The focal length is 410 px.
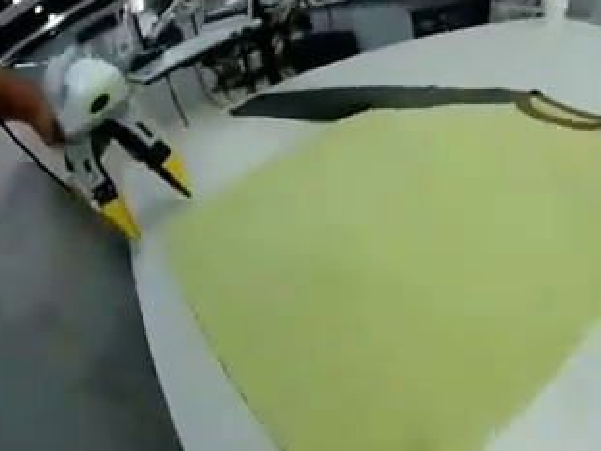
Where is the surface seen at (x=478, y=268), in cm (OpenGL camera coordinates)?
(10.8, -2.5, -23.0)

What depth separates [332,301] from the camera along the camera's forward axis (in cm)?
24.9

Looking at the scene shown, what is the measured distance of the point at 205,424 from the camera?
8.19 inches

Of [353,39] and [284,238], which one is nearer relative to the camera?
[284,238]

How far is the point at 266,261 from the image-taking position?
1.006 feet

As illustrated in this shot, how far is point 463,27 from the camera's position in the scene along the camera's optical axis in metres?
2.169

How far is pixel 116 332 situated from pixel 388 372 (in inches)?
8.67

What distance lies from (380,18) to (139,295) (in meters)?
2.385

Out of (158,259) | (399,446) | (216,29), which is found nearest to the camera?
(399,446)

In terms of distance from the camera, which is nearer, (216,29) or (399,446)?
(399,446)

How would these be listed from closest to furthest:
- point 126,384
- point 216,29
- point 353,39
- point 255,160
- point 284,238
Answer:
point 126,384
point 284,238
point 255,160
point 216,29
point 353,39

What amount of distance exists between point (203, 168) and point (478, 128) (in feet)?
1.088

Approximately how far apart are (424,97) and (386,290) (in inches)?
13.08

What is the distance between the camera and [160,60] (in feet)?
2.826

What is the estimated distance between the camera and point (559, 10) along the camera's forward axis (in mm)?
794

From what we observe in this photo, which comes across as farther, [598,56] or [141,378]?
[598,56]

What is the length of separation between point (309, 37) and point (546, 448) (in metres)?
2.965

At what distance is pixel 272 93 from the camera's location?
715 millimetres

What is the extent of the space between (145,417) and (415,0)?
236.1 cm

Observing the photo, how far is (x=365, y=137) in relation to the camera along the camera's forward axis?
43.0 cm

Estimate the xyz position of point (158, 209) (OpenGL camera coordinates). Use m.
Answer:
(-0.170, 0.025, -0.467)

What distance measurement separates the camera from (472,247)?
246 mm

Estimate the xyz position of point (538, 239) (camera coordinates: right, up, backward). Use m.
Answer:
(0.152, -0.005, -0.232)
